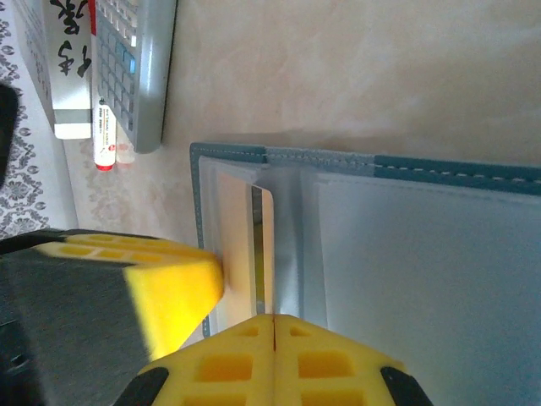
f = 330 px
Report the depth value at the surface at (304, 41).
95 millimeters
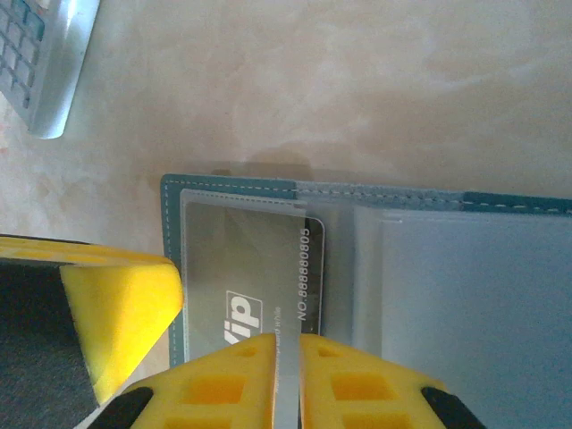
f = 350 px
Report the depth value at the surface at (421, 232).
77 millimeters
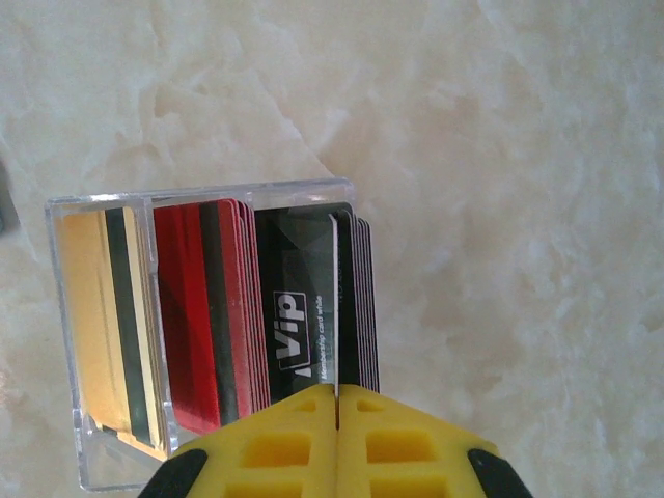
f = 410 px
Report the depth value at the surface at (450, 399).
218 millimeters
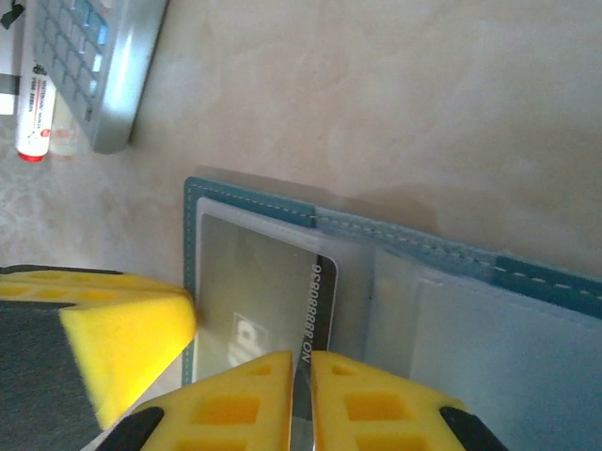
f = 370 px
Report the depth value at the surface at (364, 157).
88 millimeters
